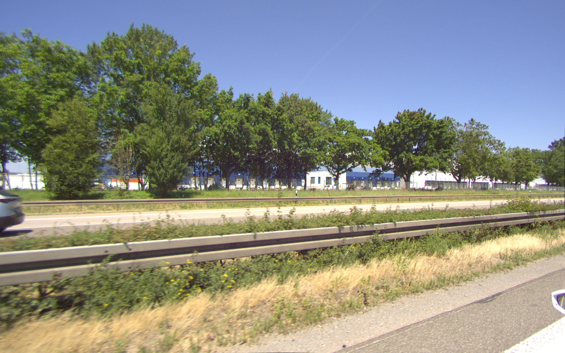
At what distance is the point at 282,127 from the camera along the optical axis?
3679 centimetres

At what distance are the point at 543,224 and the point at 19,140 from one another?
46.9 metres

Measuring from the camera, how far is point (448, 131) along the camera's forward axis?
59196 mm

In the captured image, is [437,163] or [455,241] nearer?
[455,241]

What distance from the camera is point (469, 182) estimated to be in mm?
65765

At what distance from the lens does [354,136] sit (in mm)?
44862

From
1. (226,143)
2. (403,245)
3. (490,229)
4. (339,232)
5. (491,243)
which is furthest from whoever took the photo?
(226,143)

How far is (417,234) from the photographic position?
5749mm

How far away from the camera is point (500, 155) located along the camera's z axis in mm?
63748

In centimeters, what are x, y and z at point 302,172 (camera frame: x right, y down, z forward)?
(341, -111, 5634)

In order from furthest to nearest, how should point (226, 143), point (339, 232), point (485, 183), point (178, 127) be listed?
point (485, 183)
point (226, 143)
point (178, 127)
point (339, 232)

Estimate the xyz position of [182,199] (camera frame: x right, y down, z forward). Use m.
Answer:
(-7.41, 1.42, 20.90)

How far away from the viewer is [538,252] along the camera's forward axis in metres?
6.18

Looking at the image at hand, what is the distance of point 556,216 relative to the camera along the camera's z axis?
30.4ft

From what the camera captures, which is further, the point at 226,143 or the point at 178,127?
the point at 226,143

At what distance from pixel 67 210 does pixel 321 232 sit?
8586 millimetres

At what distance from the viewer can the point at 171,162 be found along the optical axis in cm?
2325

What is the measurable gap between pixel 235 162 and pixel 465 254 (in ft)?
129

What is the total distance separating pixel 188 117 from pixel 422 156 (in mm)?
44073

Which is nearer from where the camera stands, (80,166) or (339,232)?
(339,232)

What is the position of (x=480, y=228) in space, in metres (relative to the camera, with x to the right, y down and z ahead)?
(4.55, 1.11, 6.75)

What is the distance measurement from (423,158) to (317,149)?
24.7m

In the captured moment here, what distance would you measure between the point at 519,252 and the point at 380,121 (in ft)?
186
